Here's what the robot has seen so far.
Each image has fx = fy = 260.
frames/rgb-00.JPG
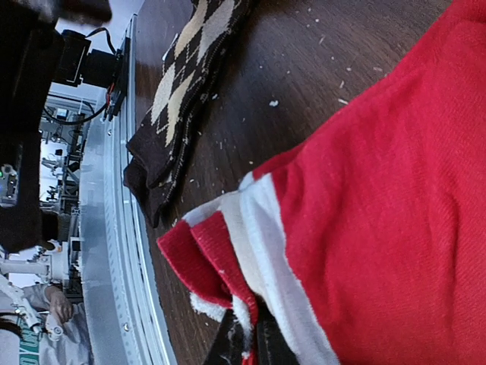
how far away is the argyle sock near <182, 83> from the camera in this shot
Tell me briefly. The argyle sock near <182, 83> sits about 158 mm away.
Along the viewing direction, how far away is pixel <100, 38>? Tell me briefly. The depth is 486 mm.
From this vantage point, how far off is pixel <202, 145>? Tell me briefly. 147 mm.
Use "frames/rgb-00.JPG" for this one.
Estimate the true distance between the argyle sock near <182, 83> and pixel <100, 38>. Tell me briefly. approx 528 mm
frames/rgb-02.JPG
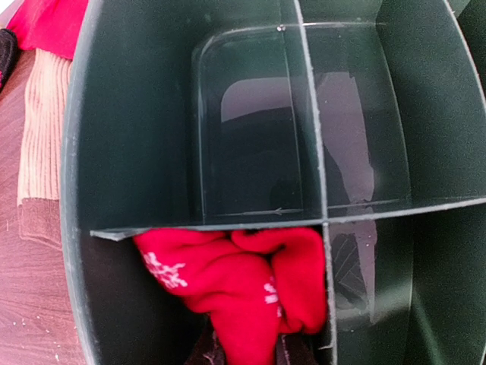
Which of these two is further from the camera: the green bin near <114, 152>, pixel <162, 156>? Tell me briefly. Pixel <162, 156>, it's more distant.
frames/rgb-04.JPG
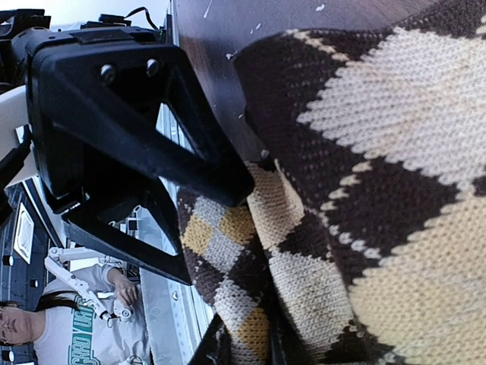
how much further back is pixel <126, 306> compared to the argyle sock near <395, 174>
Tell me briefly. Around 759 mm, I think.
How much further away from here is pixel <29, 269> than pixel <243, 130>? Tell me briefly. Approximately 1996 mm.
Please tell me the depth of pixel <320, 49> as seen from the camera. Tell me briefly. I'd estimate 52 mm.
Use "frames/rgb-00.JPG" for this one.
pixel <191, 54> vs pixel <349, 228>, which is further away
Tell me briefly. It's pixel <191, 54>.
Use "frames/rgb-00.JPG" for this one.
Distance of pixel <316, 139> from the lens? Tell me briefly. The depth is 75 mm.
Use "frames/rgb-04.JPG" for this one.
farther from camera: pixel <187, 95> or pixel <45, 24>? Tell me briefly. Pixel <45, 24> is farther.
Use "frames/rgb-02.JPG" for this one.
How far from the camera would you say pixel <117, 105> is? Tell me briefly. The depth is 71 mm.
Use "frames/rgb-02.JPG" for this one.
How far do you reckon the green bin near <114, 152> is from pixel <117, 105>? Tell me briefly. About 15 mm, straight-line.
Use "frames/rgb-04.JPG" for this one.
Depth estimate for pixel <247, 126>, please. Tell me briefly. 130 mm from the camera.
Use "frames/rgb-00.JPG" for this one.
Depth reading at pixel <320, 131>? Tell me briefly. I'd say 78 mm.
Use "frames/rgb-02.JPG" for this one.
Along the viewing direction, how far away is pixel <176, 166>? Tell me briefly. About 112 mm.
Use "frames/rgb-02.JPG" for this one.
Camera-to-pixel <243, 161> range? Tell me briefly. The camera is 131 mm from pixel <243, 161>.
